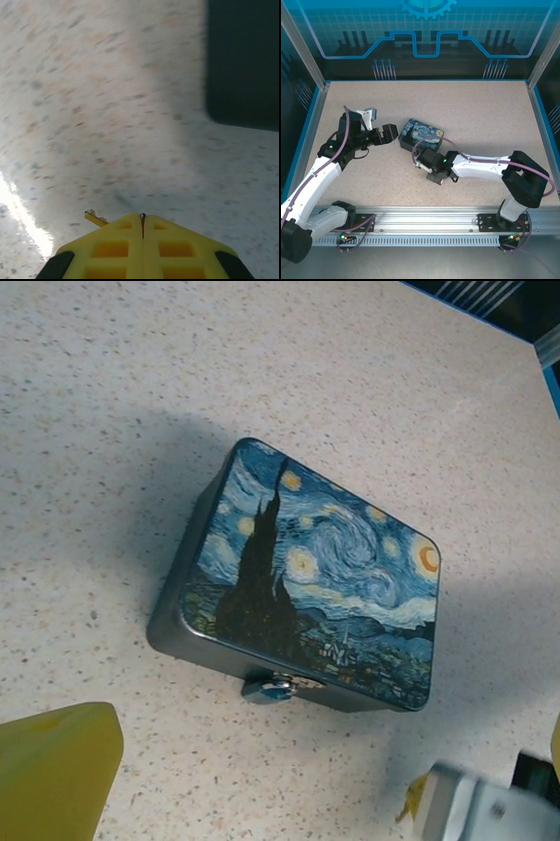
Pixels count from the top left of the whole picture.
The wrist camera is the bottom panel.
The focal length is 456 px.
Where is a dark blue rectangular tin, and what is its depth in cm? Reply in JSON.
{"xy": [317, 583], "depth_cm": 27.3}
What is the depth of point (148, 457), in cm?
31.8
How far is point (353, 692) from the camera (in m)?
0.267
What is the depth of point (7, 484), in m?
0.263
